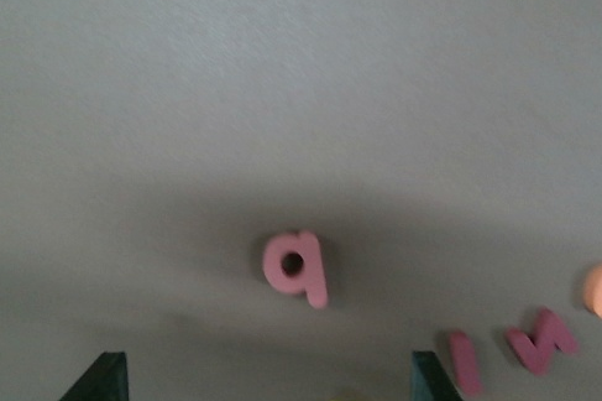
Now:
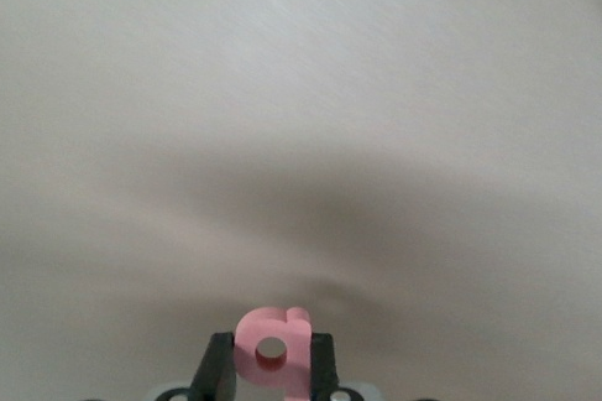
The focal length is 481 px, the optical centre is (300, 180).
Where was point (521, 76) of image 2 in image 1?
out of view
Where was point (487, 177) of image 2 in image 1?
[384, 33]
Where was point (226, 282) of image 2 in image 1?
[89, 165]
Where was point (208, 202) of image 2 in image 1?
[64, 67]
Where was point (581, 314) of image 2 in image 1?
[499, 196]
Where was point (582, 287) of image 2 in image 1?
[498, 163]
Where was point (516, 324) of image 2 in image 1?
[426, 209]
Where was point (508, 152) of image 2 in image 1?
[406, 3]
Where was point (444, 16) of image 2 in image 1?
out of view
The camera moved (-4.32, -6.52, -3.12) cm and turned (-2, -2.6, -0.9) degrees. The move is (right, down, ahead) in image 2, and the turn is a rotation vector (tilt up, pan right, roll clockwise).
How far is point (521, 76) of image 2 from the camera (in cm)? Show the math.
Match in image 1: out of view, so can't triangulate
Estimated depth ≈ 21.5 cm
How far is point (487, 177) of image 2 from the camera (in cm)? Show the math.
Match in image 1: (384, 33)
Lens distortion: small
Corrected for the turn = (384, 33) rotated by (2, 2.6, 0.9) degrees = (410, 15)
Parallax in y = 15 − 177 = -162 px
Pixels from centre = 15 − 180 = -165 px
Depth = (focal length × move down − pixels from centre × move ahead) / parallax = (481 × (-6.52) − (-165) × (-3.12)) / (-162) = (-3136.12 − 514.8) / (-162) = -3650.92 / (-162) = 22.5 cm
